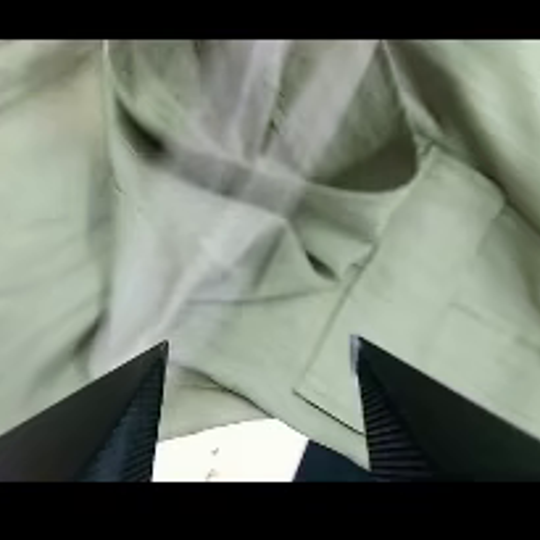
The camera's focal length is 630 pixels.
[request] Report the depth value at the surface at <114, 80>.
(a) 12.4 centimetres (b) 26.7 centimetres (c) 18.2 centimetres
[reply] b
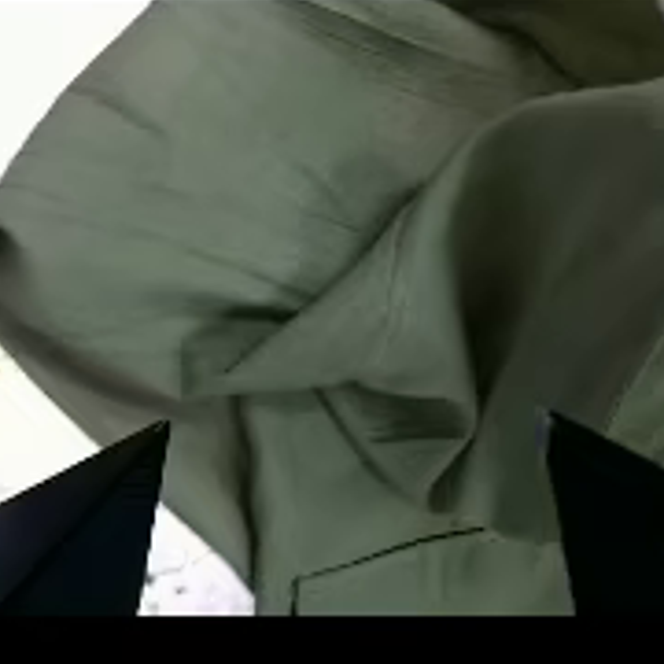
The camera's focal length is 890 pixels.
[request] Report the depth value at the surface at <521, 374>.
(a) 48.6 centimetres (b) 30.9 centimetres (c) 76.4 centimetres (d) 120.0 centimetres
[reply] b
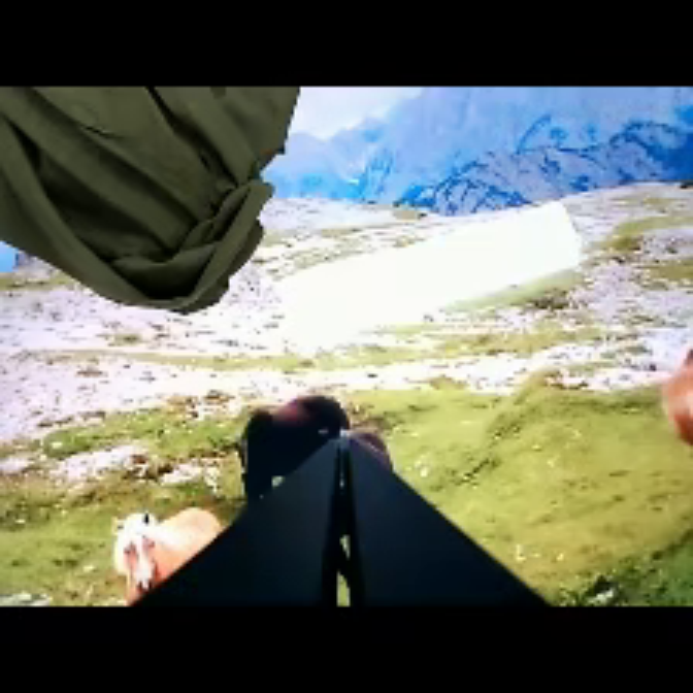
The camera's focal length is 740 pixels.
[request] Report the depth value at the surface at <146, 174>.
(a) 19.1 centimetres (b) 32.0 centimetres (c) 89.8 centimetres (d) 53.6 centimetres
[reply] d
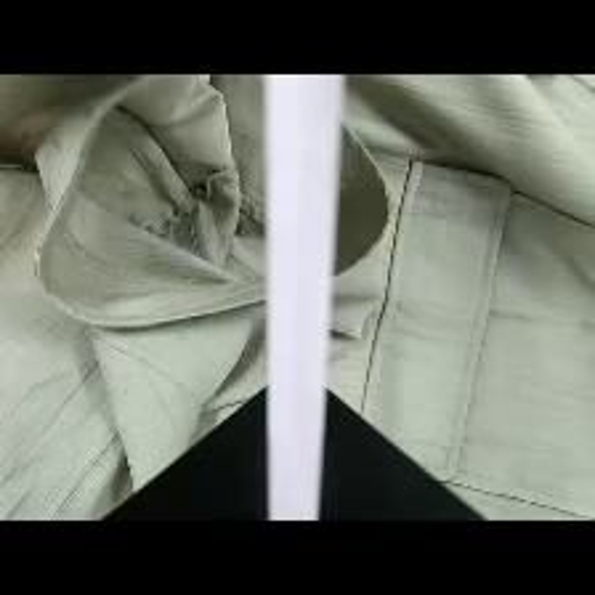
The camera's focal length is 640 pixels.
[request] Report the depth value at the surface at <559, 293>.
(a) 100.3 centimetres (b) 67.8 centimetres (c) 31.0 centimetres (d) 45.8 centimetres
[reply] c
